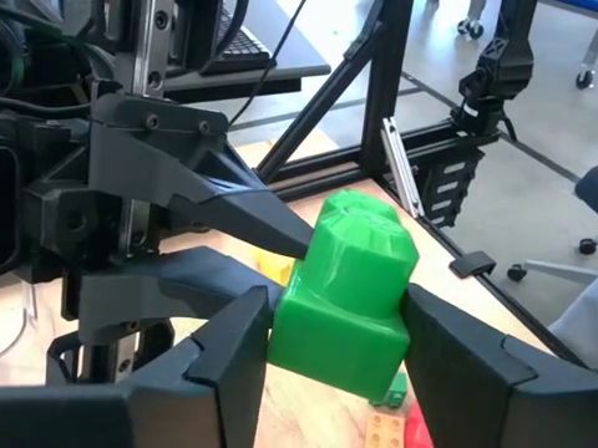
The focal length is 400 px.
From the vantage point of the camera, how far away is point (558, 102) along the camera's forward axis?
2.793 m

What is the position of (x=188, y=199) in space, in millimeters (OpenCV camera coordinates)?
(-35, -8, 126)

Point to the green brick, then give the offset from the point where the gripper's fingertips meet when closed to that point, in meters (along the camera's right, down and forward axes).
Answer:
(341, 299), offset (0.002, -0.003, -0.016)

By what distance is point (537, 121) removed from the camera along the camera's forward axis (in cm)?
259.4

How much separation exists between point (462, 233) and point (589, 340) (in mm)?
974

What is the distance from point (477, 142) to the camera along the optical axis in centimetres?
72.9

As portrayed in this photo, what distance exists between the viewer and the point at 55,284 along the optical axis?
48.3 cm

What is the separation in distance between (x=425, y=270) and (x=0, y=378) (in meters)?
0.485

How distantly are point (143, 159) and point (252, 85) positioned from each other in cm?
73.4

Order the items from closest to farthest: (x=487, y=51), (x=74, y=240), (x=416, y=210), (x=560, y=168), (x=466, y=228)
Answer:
(x=74, y=240), (x=416, y=210), (x=487, y=51), (x=466, y=228), (x=560, y=168)

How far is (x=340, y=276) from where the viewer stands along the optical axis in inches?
3.67

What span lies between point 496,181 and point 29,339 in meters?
2.165

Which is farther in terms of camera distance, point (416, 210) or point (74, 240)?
point (416, 210)

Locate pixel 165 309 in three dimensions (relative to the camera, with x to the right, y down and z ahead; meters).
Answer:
(-0.046, 0.030, 0.139)

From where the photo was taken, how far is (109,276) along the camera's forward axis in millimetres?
136

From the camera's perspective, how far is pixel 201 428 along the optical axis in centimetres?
5.3

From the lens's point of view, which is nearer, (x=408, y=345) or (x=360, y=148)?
(x=408, y=345)

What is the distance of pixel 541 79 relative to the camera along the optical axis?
3.098 m
